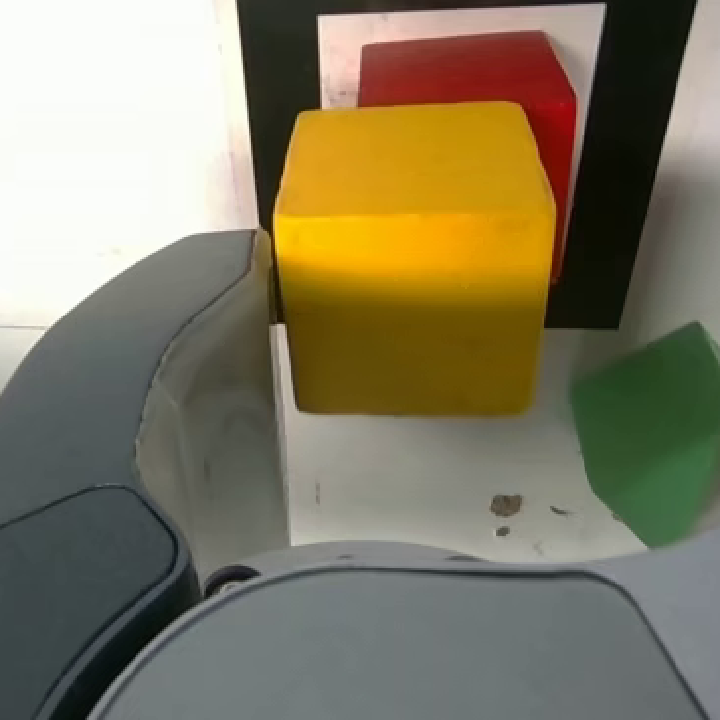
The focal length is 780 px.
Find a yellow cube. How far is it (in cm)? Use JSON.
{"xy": [414, 210], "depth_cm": 10.9}
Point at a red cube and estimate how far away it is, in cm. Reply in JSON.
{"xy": [501, 66], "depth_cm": 15.3}
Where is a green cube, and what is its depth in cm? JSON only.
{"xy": [651, 412], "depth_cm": 19.7}
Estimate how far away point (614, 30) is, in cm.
16.5
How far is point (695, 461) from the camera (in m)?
0.18
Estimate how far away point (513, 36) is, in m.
0.17
